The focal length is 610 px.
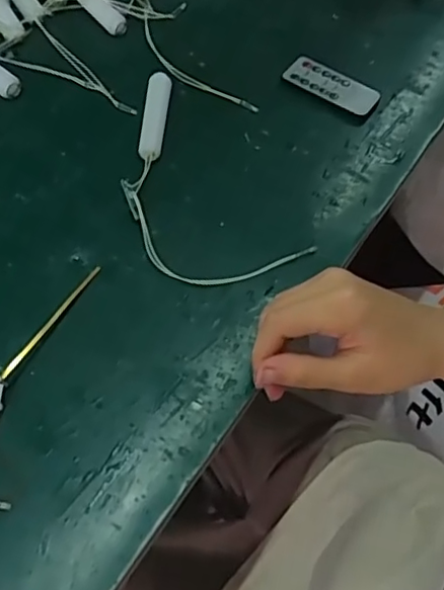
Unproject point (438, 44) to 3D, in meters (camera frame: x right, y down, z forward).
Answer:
(0.219, -0.254, 0.609)

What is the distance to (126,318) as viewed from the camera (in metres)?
0.408

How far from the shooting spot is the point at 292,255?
17.59 inches

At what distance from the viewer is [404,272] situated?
828 mm

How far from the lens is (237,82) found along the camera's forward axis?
0.534 meters

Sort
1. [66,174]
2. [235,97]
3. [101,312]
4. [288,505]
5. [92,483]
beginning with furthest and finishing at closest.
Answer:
[288,505] > [235,97] > [66,174] > [101,312] > [92,483]

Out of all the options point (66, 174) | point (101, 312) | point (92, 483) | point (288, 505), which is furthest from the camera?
point (288, 505)

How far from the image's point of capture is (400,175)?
0.502 meters

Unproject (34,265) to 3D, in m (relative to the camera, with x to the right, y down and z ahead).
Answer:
(-0.131, -0.021, 0.426)

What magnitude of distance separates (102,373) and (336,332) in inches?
5.88

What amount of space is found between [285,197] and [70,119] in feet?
0.628

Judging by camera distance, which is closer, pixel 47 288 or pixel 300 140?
pixel 47 288

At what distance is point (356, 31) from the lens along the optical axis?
0.600 metres

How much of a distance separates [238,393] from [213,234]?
123mm

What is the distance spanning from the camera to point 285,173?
0.493 metres

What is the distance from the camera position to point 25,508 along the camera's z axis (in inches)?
13.56

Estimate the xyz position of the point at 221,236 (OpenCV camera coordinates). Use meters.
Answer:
(0.000, -0.043, 0.450)

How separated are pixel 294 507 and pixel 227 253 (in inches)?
11.72

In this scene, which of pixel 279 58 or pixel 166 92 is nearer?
pixel 166 92

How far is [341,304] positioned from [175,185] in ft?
0.662

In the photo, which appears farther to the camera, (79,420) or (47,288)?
(47,288)

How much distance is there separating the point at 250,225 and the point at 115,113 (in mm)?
161

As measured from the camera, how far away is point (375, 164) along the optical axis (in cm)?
50.8
